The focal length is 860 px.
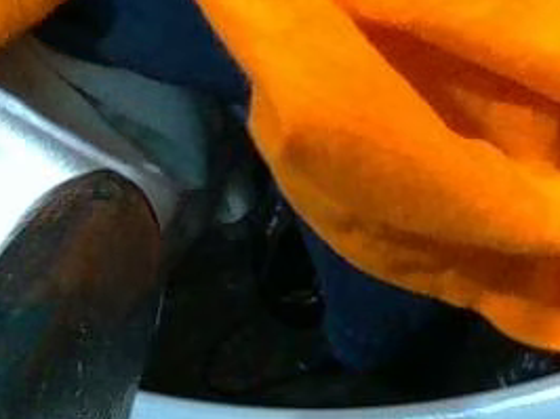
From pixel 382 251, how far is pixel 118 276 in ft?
0.211

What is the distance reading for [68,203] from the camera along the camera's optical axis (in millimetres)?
95

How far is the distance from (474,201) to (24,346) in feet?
0.244

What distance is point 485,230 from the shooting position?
0.422ft

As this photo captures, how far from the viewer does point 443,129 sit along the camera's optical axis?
12.4 centimetres

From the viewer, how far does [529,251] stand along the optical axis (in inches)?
5.25

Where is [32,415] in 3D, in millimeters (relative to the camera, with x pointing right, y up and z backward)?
(-20, -17, -70)

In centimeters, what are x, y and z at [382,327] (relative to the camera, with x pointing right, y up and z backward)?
(2.3, -2.7, -19.5)

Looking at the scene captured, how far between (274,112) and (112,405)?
0.046 metres

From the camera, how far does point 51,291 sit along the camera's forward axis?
0.256 ft

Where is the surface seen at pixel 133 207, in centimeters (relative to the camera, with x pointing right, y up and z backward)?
(-1.7, 0.0, -10.1)

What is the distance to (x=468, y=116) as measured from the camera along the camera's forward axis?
135mm

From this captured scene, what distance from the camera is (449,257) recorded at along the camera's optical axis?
0.148m

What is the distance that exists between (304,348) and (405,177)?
0.368ft

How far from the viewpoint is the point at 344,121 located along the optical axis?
11.7 cm

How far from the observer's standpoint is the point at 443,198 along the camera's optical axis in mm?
124

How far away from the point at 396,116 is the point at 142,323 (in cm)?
4.5
